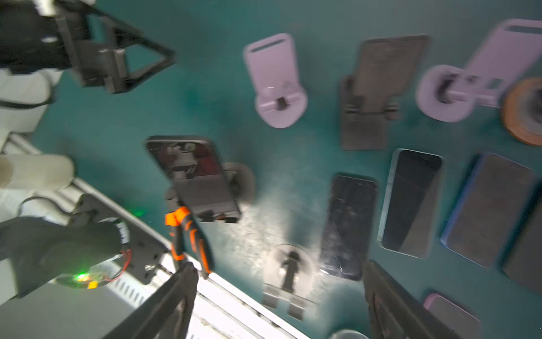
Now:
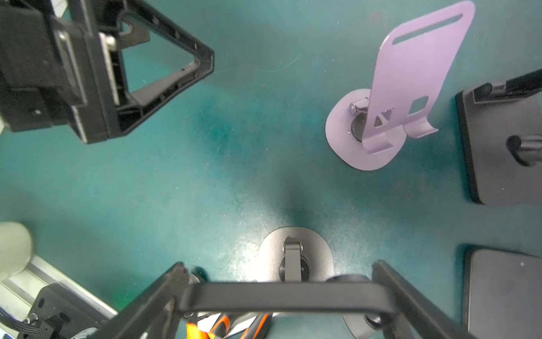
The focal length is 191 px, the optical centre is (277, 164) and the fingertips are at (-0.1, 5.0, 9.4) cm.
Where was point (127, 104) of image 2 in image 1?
[129, 77]
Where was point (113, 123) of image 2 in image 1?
[122, 85]
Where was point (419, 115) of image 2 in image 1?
[293, 91]
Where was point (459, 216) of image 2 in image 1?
[333, 157]
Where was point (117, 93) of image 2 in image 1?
[125, 72]
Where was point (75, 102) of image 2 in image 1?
[106, 76]
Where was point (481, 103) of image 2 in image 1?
[346, 86]
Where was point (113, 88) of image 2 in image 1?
[123, 70]
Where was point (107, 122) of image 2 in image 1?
[120, 85]
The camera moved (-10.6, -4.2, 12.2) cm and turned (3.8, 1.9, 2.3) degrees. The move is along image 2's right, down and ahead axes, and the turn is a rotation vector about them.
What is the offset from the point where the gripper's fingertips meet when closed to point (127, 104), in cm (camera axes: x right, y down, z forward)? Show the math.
In image 1: (129, 77)
Lens distortion: small
With the camera's turn undone = (129, 77) rotated by (-3.8, -1.9, -2.3) degrees = (120, 96)
Disparity in y = 96 - 104 = -8 px, too small to triangulate
Depth ~ 10.5 cm
Right of the camera ~ -8.3 cm
Down from the camera ~ -3.1 cm
Offset = (right, down, depth) - fingertips = (-8.3, -3.1, 10.5) - (-0.1, 5.0, 9.4) = (-8.2, -8.1, 1.1) cm
Between the fingers? no
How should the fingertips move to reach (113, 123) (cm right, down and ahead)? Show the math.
In image 1: (122, 85)
Lens distortion: small, but non-square pixels can throw off triangulation
Depth ~ 9.9 cm
Right of the camera ~ -8.6 cm
Down from the camera ~ -2.0 cm
Offset = (right, down, depth) - fingertips = (-8.6, -2.0, 9.9) - (-0.1, 5.0, 9.4) = (-8.5, -7.0, 0.5) cm
Between the fingers? no
